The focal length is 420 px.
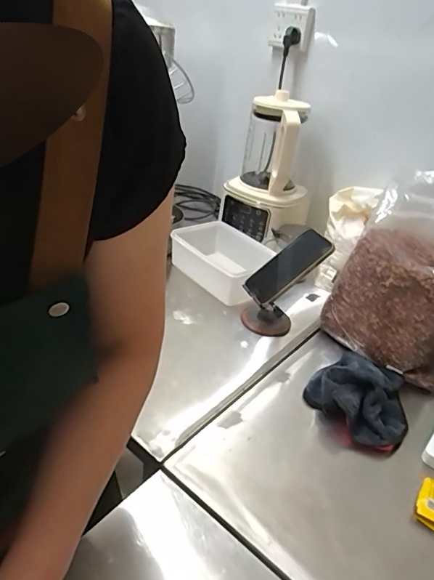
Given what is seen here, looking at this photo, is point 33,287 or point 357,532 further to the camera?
point 357,532

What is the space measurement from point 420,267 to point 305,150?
0.518m

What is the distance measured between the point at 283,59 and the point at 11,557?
3.370 ft

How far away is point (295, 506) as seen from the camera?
0.485 meters

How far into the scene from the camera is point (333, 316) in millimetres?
747

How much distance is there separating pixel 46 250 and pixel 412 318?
1.902 ft

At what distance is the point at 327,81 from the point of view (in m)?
0.971

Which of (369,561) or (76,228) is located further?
(369,561)

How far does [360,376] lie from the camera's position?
0.602 meters

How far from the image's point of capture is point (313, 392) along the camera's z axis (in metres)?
0.641

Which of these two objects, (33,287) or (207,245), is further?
(207,245)

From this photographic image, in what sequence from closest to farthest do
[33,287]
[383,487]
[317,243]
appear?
1. [33,287]
2. [383,487]
3. [317,243]

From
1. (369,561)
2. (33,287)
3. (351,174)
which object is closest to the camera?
(33,287)

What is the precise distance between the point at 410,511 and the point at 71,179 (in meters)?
0.534

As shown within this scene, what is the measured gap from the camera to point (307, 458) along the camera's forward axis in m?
0.552

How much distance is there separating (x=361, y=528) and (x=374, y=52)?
0.872 meters

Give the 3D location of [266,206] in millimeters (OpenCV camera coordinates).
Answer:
(111, -186, 947)

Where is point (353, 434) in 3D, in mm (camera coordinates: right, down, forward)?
(188, 199, 584)

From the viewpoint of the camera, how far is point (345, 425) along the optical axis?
593 millimetres

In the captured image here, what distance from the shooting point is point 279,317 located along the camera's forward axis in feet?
2.583

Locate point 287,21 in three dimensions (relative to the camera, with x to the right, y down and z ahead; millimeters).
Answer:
(156, -599, 945)

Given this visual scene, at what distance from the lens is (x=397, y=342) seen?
0.667 m
